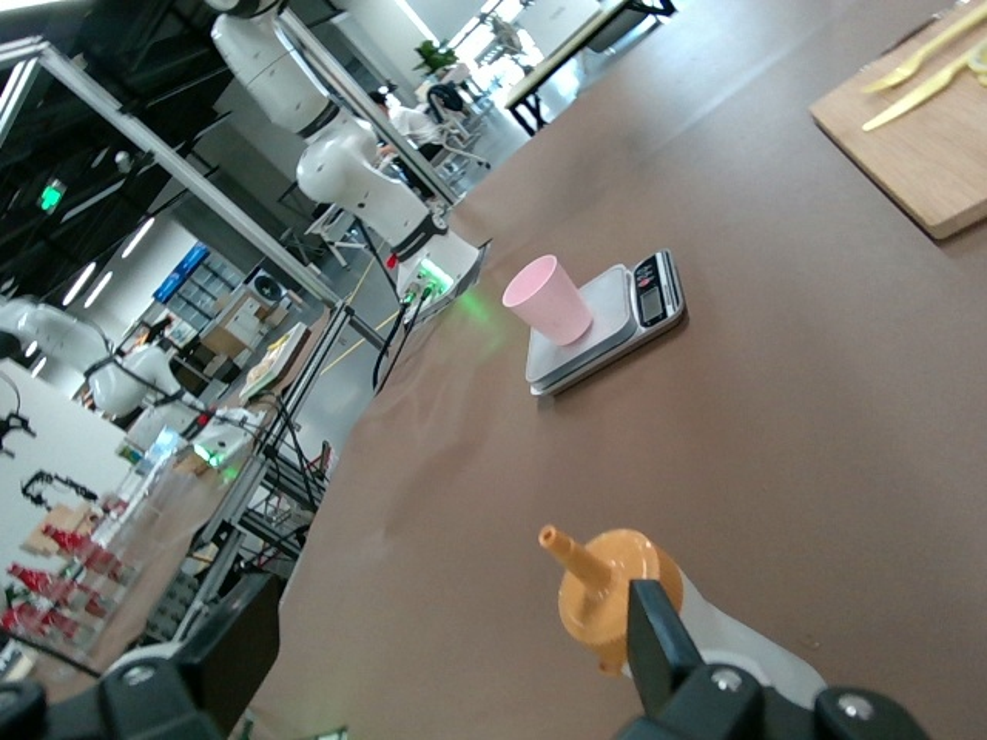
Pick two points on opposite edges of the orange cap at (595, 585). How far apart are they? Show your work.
Real size ≈ 5.0 cm
Edge pixels: (562, 620), (644, 536)
Size in pixels = √((644 − 562)² + (620 − 536)²) = 117 px
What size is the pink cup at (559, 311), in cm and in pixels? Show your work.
Real size ≈ 10.0 cm
Edge pixels: (520, 272), (582, 334)
Size in pixels = √((582 − 520)² + (334 − 272)²) = 88 px
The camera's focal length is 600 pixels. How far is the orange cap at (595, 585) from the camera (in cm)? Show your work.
Distance from the camera = focal length × real size ÷ size in pixels = 600 × 5.0 ÷ 117 = 25.6 cm
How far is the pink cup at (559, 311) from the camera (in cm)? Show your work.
Distance from the camera = focal length × real size ÷ size in pixels = 600 × 10.0 ÷ 88 = 68.2 cm
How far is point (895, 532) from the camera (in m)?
0.342
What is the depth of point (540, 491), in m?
0.604
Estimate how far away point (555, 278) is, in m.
0.637
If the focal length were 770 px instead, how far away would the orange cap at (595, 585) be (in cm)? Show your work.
Distance from the camera = focal length × real size ÷ size in pixels = 770 × 5.0 ÷ 117 = 32.9 cm
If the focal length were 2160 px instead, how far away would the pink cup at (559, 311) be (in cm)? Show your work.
Distance from the camera = focal length × real size ÷ size in pixels = 2160 × 10.0 ÷ 88 = 245.5 cm
